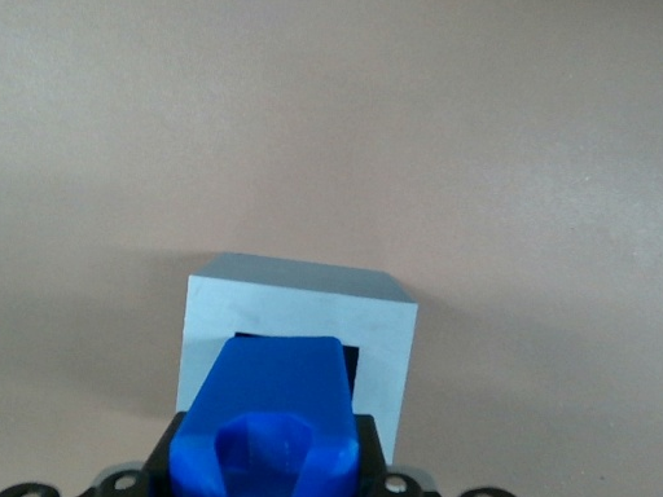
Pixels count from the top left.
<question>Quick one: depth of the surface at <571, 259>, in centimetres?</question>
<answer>27.8</answer>
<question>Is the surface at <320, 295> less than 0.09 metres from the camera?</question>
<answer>No</answer>
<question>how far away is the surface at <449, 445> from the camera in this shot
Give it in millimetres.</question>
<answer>286</answer>
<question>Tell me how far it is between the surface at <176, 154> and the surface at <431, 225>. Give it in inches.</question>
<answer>5.5</answer>
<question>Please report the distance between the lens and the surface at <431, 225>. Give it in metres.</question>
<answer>0.270</answer>
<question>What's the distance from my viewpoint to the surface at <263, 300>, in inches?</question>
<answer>7.5</answer>
